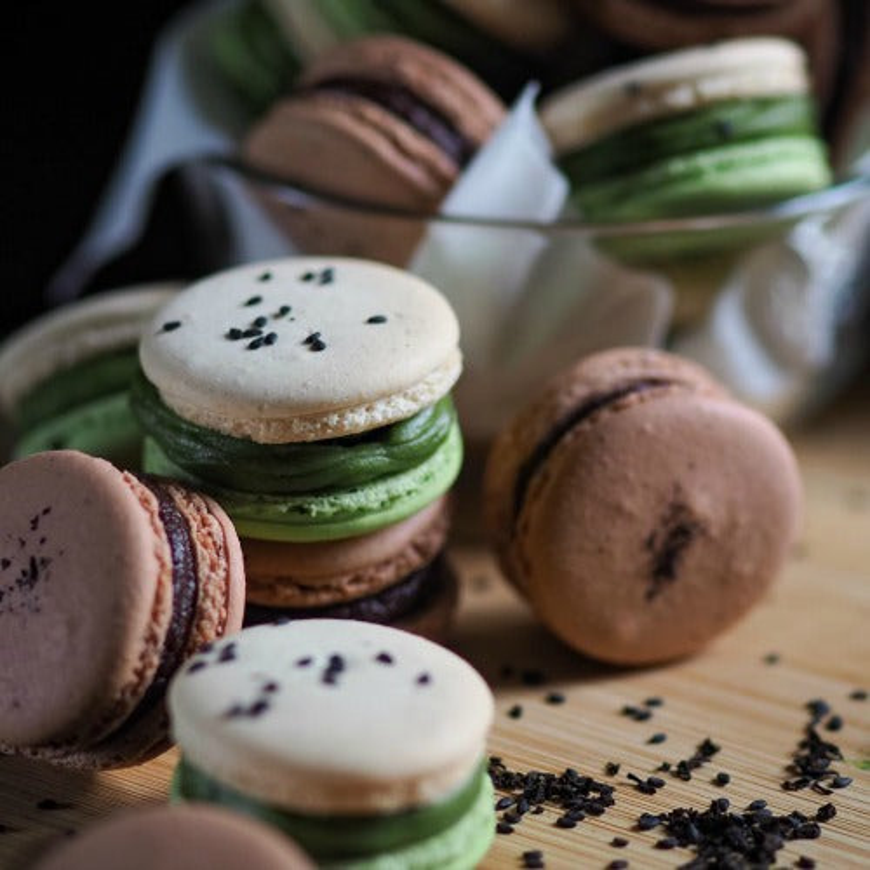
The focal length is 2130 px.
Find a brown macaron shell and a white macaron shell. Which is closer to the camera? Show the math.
Brown macaron shell: at (648, 522), depth ≈ 33.4 cm
White macaron shell: at (336, 717), depth ≈ 26.7 cm
Compare the depths: 26.7 < 33.4
Closer to the camera: white macaron shell
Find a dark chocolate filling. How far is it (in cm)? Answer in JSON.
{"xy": [180, 601], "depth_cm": 29.1}
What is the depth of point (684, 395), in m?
0.336
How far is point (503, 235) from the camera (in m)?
0.368
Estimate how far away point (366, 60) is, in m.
0.366
